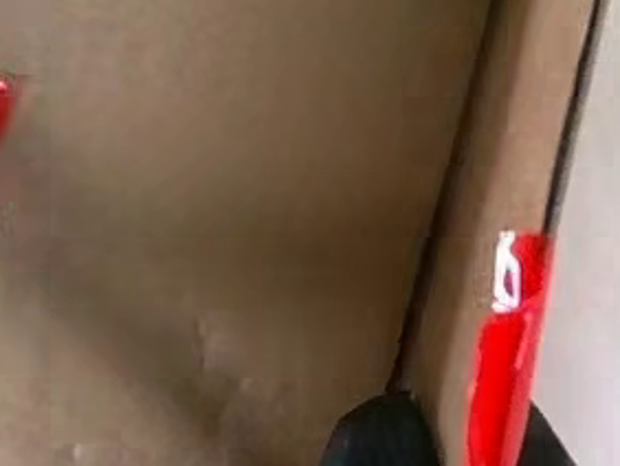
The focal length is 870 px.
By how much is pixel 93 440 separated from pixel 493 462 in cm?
4.7

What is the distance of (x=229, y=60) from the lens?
0.297 ft

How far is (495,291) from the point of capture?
6.4cm

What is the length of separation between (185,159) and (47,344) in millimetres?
23

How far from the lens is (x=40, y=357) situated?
8.5 cm

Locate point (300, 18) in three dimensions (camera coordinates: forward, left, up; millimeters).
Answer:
(94, 1, 22)

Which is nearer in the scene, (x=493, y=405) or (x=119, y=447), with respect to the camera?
(x=493, y=405)

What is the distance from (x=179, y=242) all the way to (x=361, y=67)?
0.096 feet

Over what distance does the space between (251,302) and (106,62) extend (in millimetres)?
29

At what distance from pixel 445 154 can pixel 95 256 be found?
0.044 metres

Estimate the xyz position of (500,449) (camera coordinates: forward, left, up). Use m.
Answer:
(0.060, -0.014, -0.016)

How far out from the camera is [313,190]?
98 mm

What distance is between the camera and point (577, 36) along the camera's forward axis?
0.206ft

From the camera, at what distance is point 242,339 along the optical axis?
9.6cm

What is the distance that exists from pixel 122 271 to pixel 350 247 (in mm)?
27

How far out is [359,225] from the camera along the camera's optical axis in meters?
0.102

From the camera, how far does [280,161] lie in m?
0.096

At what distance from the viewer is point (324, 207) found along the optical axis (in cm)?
9.9

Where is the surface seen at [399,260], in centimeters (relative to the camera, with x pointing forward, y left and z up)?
(10.4, -1.1, -0.3)

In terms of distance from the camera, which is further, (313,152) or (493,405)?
(313,152)
